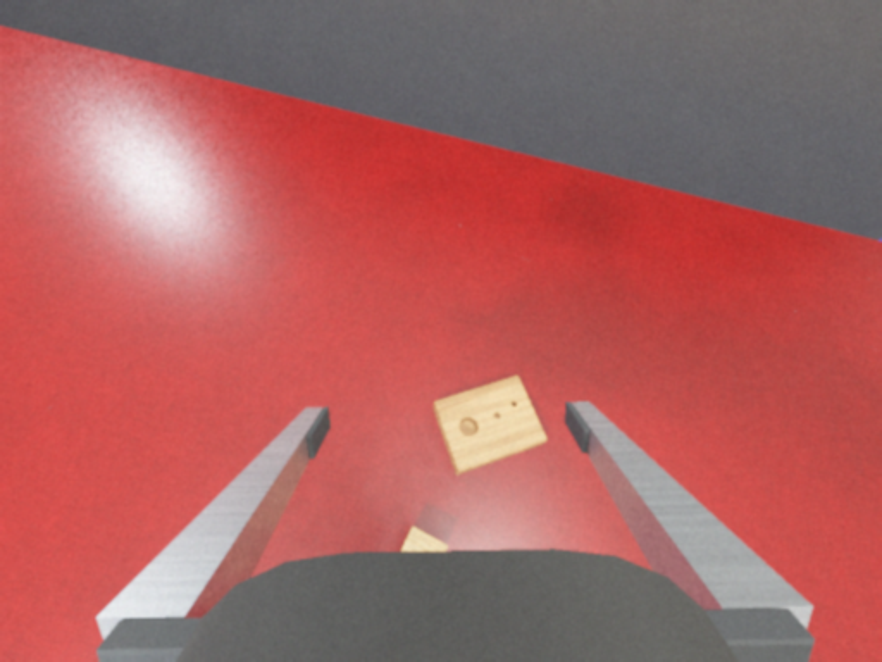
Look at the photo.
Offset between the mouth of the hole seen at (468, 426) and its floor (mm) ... 13
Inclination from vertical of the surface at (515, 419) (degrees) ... 90
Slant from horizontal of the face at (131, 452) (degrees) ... 0
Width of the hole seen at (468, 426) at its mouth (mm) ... 15
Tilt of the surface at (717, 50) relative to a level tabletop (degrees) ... 90
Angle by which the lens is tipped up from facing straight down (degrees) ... 28
